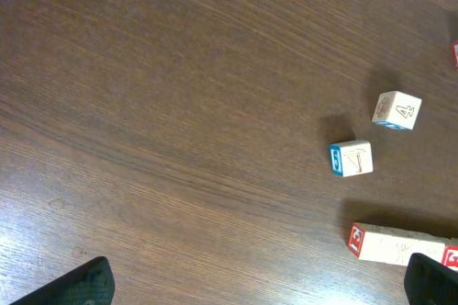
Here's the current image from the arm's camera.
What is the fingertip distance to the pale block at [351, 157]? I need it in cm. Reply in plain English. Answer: 21.1 cm in a straight line.
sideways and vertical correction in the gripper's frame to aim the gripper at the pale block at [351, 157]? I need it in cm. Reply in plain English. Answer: It's 8.5 cm right and 4.5 cm down in the gripper's frame.
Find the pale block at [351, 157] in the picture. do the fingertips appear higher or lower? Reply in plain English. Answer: The fingertips are lower in the picture.
